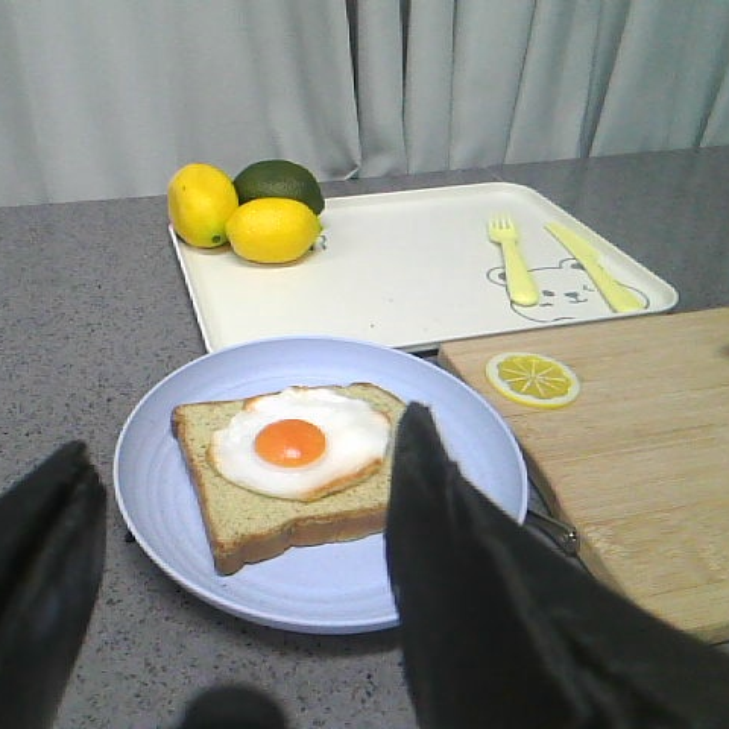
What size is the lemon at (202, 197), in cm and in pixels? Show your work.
Physical size: about 7.6 cm
Endpoints: (202, 163), (202, 246)
Apparent size = 246 - 163 = 83 px
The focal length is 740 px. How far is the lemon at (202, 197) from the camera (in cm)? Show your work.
Distance = focal length * physical size / apparent size = 740 * 7.6 / 83 = 67.8 cm
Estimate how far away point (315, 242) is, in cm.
70.8
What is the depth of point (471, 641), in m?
0.087
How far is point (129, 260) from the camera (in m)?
0.668
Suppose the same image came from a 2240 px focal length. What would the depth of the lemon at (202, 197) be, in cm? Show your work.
Distance = focal length * physical size / apparent size = 2240 * 7.6 / 83 = 205.1 cm
